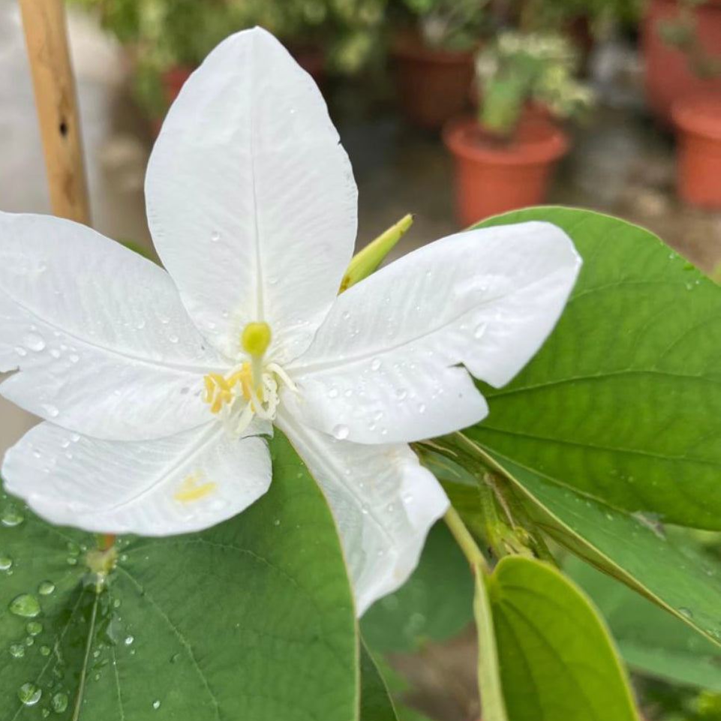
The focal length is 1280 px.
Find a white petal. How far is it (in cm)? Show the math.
Pixel: (252, 195)
Opposite edges: (241, 31), (278, 359)
Apparent size = √((278 − 241)² + (359 − 31)²) = 330 px
Actual size ≈ 4.5 cm
Distance from the camera = focal length × actual size / apparent size = 1280 × 4.5 / 330 = 17.5 cm
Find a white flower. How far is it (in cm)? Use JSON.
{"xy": [246, 330], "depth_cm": 17.6}
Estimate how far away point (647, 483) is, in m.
0.186
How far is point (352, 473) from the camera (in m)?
0.175
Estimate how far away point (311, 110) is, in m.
0.172
